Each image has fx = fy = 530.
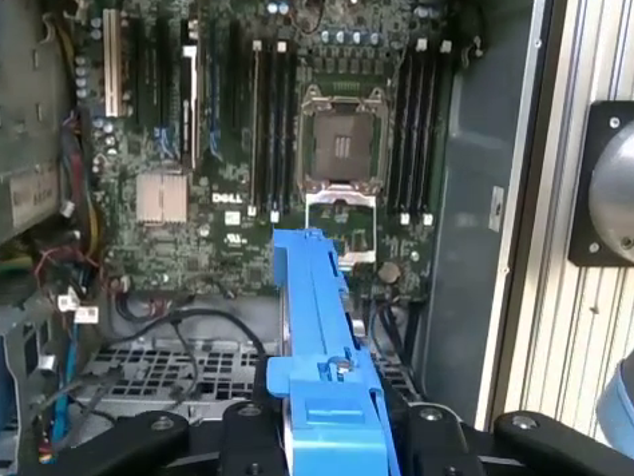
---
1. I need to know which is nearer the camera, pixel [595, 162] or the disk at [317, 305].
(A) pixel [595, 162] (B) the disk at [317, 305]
B
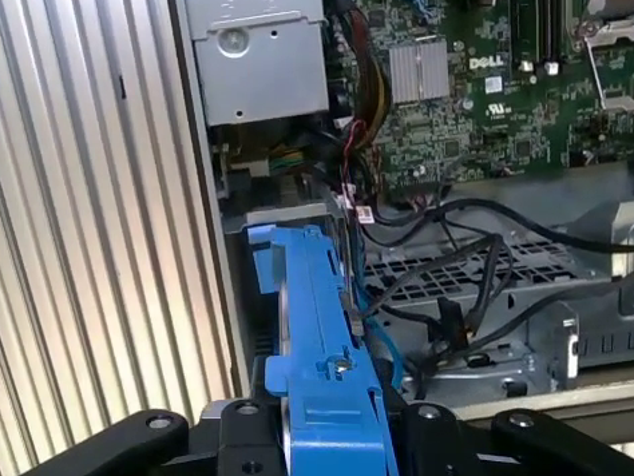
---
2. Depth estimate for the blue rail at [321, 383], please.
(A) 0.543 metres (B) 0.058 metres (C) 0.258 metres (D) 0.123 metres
D
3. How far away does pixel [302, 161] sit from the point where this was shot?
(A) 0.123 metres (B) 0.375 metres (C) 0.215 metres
B
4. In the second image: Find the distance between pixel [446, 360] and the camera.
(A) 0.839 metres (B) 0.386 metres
B
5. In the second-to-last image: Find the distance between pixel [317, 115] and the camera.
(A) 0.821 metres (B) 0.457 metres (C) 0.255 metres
B
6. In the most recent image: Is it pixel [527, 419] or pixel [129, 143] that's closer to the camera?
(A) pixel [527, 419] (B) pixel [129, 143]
A
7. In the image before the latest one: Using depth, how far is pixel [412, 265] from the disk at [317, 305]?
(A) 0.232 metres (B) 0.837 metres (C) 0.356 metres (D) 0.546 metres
C
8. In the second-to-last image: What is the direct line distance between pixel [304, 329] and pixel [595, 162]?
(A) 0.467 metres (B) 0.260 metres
A
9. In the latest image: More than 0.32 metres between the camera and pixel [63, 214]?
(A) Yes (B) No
A
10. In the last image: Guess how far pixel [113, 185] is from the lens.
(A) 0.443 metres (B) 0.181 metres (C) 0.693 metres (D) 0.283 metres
A
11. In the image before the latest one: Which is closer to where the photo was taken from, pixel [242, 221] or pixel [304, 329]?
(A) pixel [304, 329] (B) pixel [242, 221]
A
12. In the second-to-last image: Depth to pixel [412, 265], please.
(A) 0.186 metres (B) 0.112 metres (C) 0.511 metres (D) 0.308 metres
C
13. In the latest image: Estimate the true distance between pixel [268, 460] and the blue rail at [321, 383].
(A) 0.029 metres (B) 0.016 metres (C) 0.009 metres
A
